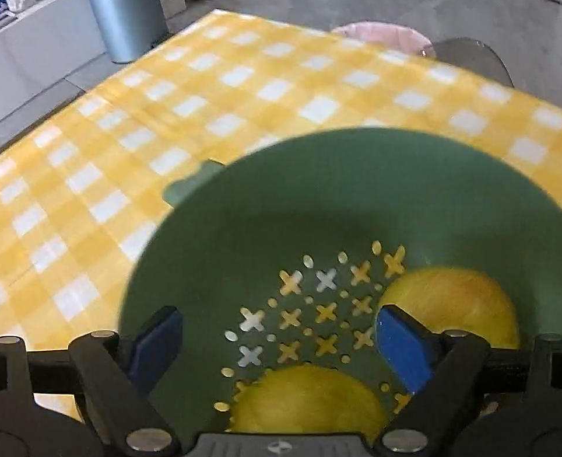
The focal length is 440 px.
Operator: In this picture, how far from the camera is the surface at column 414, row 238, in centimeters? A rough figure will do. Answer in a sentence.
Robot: The estimated depth of the surface at column 414, row 238 from the camera is 23 cm.
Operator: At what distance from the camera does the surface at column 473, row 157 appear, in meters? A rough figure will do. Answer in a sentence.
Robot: The camera sees the surface at column 473, row 157 at a depth of 0.20 m.
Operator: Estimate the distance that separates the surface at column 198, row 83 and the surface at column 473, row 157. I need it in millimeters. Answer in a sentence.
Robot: The estimated distance from the surface at column 473, row 157 to the surface at column 198, row 83 is 311 mm.
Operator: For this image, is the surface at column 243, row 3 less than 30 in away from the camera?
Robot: no
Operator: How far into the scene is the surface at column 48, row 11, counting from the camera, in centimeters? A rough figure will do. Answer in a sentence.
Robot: From where the picture was taken, the surface at column 48, row 11 is about 126 cm away.
